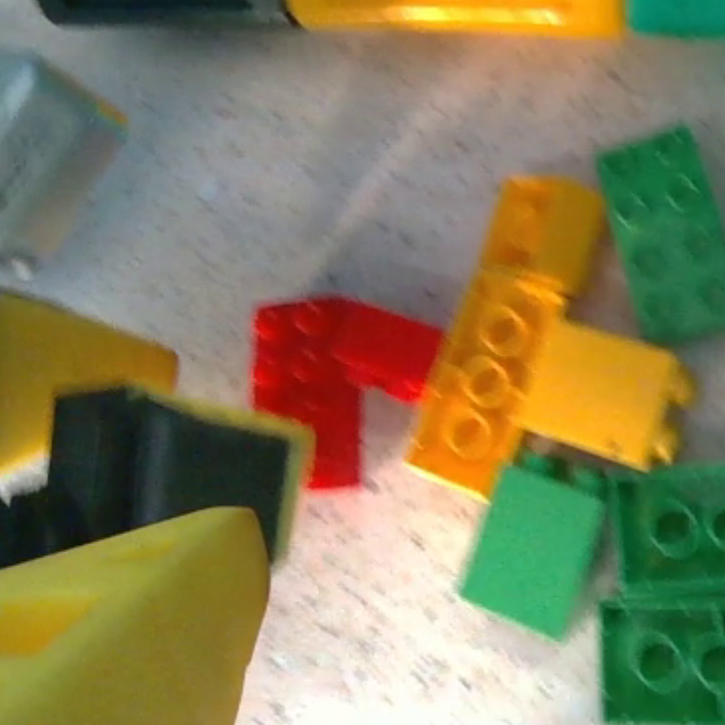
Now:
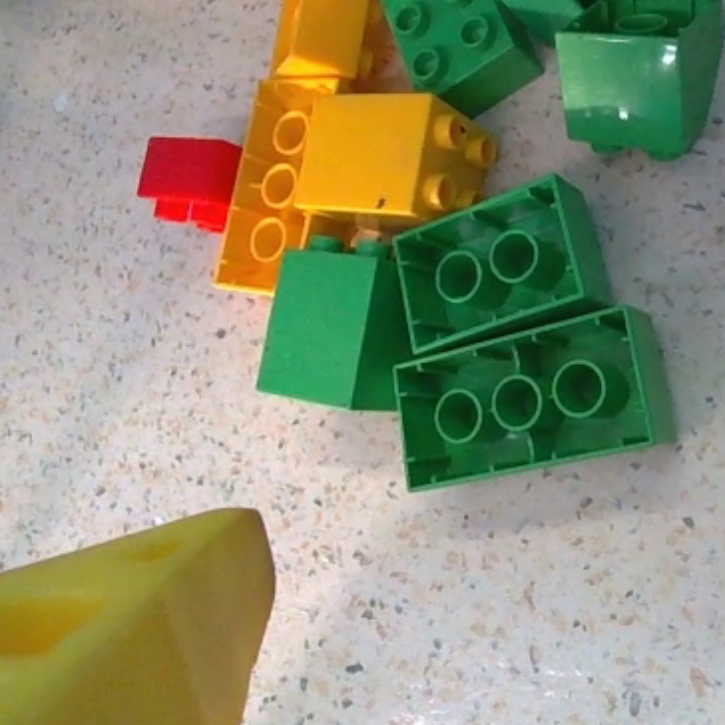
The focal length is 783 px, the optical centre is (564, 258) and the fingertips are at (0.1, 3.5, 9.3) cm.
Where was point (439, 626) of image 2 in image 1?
out of view
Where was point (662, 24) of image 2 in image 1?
out of view
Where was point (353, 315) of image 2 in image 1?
[568, 549]
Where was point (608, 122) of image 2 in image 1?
out of view
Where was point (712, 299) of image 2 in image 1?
out of view
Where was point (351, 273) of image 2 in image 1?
[571, 508]
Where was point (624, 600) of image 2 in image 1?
out of view
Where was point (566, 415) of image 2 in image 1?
out of view
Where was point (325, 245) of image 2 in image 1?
[543, 468]
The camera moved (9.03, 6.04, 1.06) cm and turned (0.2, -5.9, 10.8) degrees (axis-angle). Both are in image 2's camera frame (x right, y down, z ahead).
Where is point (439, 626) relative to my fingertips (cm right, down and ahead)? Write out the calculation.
Match in image 1: out of view, so can't triangulate
Depth ≈ 20.3 cm
Right of the camera = (x - centre x) · depth / focal length = (439 - 564) · 20.3 / 783 = -3.2 cm
Down from the camera = (y - centre y) · depth / focal length = (626 - 258) · 20.3 / 783 = 9.5 cm
Offset = (right, down, depth) - fingertips = (-3.2, 9.5, 20.3) - (0.1, 3.5, 9.3) = (-3.3, 6.0, 11.0) cm
Between the fingers? no
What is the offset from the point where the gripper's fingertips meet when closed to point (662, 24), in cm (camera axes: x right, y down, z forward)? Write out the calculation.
Match in image 1: out of view, so can't triangulate
Depth ≈ 18.9 cm
Right of the camera = (x - centre x) · depth / focal length = (662 - 564) · 18.9 / 783 = 2.4 cm
Down from the camera = (y - centre y) · depth / focal length = (24 - 258) · 18.9 / 783 = -5.6 cm
Offset = (right, down, depth) - fingertips = (2.4, -5.6, 18.9) - (0.1, 3.5, 9.3) = (2.3, -9.1, 9.6) cm
Between the fingers? no
